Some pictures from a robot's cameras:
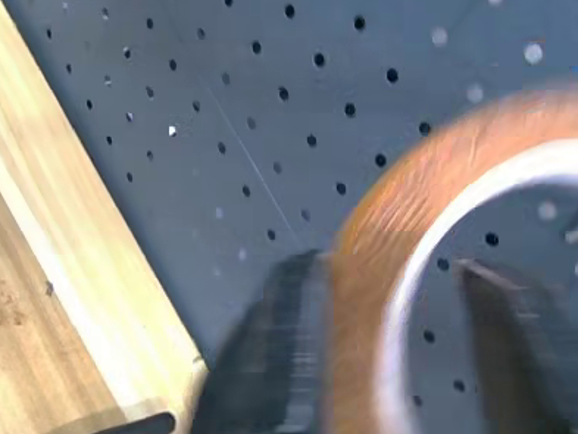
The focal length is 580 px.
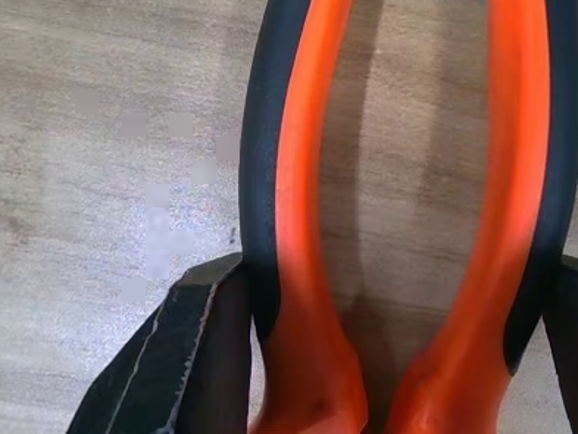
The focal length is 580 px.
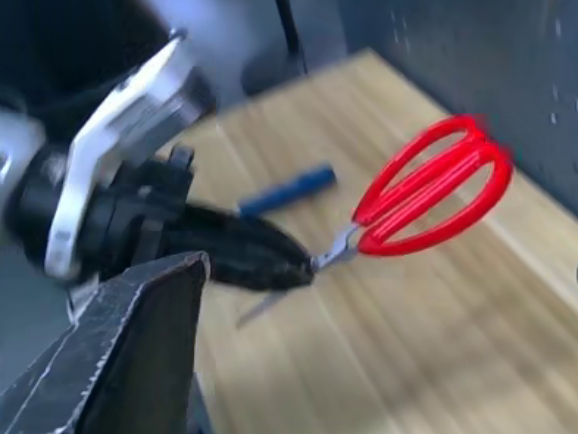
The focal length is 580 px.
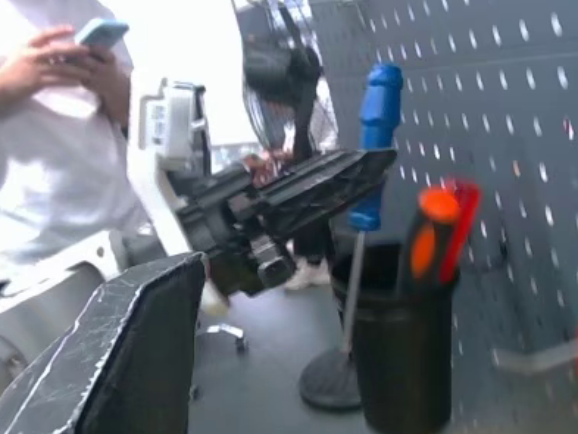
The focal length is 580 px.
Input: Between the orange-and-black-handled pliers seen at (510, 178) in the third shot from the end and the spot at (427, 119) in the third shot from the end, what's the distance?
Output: 29 millimetres
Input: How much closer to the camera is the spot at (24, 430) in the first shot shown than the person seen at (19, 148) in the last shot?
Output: 718 millimetres
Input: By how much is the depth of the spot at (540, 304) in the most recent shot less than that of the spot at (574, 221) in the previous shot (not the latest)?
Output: 60 millimetres
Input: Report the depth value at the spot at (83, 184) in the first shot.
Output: 335 millimetres
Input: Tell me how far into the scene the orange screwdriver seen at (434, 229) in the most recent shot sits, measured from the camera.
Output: 309 millimetres
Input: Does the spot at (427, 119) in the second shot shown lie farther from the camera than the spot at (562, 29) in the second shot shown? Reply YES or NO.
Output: YES
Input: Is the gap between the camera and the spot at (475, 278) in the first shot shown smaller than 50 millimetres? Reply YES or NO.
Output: NO
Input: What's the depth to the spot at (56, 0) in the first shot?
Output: 348 millimetres
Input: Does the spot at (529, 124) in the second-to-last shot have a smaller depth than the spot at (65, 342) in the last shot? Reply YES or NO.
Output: NO
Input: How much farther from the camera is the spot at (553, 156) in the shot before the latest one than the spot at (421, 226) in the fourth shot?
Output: 112 millimetres
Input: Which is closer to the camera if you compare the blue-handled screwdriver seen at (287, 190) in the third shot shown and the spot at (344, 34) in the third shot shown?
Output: the blue-handled screwdriver seen at (287, 190) in the third shot shown
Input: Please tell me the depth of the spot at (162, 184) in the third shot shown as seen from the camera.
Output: 302 millimetres
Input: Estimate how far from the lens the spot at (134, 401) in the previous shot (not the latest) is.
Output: 72 millimetres
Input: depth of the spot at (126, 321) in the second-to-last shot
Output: 74 millimetres
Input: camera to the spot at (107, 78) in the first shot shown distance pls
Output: 342 millimetres
